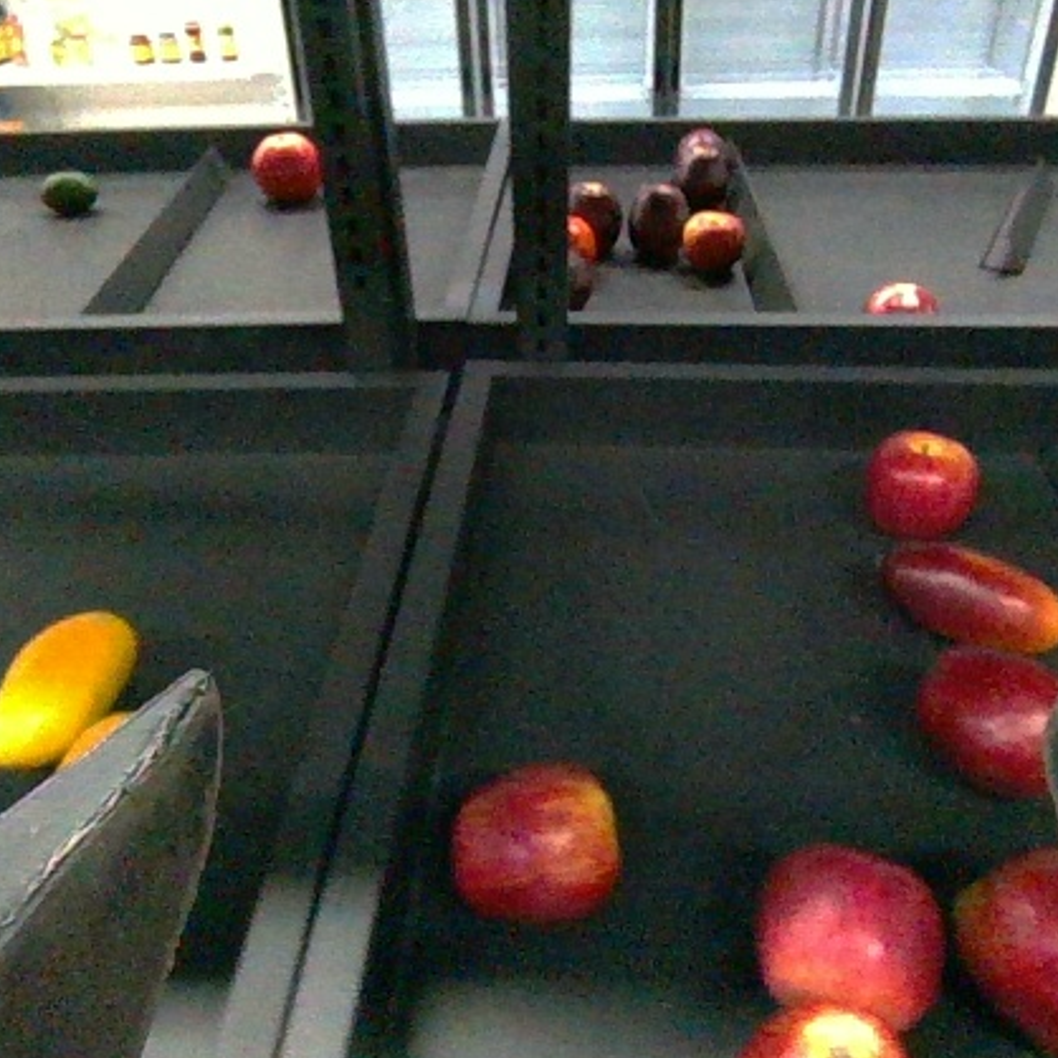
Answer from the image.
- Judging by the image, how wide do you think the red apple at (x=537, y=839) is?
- It measures about 83 millimeters.
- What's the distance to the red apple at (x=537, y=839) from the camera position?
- Somewhere near 489 millimeters.
